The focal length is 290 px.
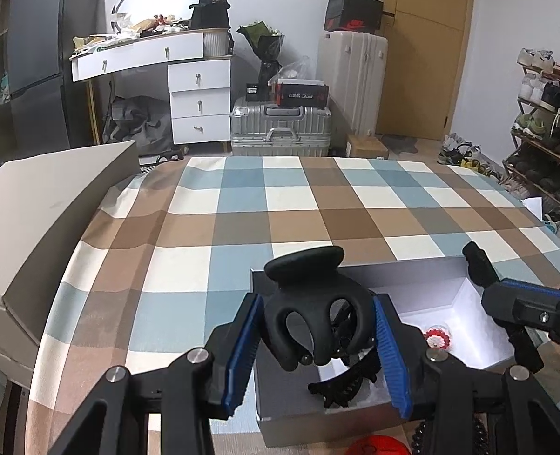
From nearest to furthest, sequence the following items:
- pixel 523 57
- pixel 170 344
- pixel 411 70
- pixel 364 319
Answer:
pixel 364 319 < pixel 170 344 < pixel 523 57 < pixel 411 70

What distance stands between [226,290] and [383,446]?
0.586 ft

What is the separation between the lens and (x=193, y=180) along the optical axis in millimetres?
414

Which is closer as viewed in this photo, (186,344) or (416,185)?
(186,344)

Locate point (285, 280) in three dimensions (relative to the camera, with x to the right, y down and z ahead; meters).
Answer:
(0.002, 0.021, 0.114)

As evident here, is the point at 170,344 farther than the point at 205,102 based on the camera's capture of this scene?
No

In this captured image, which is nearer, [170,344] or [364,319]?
[364,319]

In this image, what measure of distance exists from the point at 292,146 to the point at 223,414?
52.71 inches

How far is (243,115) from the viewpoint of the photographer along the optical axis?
1246 mm

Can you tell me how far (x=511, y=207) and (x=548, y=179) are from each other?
1.16 meters

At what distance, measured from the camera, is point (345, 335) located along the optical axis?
107mm

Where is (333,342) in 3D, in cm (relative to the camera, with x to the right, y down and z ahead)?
(1.9, 4.2, 9.7)

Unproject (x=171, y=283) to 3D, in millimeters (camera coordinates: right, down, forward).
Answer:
(-103, 51, 251)

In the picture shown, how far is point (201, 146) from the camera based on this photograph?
5.171ft

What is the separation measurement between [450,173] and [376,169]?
172mm

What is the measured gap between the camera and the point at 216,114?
1.46 meters

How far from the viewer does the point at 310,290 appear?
110 mm

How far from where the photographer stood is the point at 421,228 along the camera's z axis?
33.2 cm

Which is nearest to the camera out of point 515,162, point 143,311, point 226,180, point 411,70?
point 143,311

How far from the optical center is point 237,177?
429 mm

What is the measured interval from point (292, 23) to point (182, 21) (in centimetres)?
69.8

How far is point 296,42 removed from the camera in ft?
5.19

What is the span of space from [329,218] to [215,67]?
131.5cm
